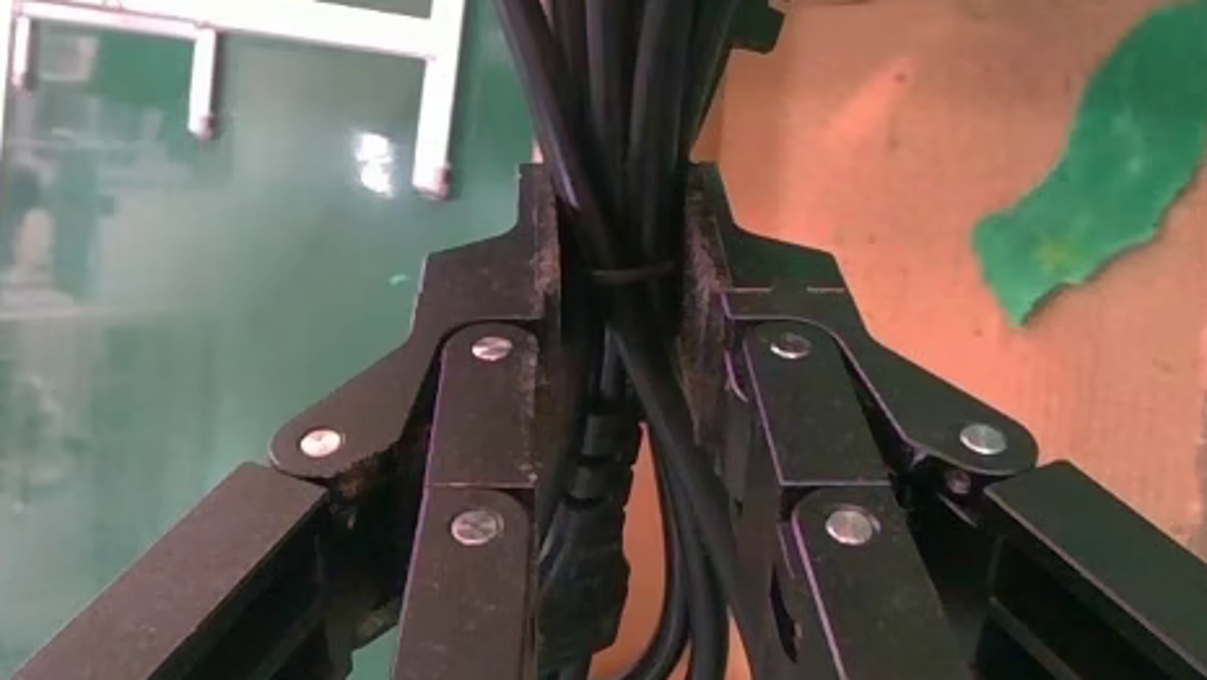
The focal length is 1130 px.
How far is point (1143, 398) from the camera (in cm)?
28.5
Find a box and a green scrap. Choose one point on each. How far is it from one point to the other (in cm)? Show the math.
Box: at (1091, 395), depth: about 29.5 cm
Green scrap: at (1099, 182), depth: about 29.3 cm
Gap in the image plane: about 5.6 cm
Depth gap = 29.5 - 29.3 = 0.2 cm
Straight-line distance = sqrt(gap in the image plane^2 + depth gap^2) = sqrt(5.6^2 + 0.2^2) = 5.6 cm
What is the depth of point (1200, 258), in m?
0.28
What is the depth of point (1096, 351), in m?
0.29
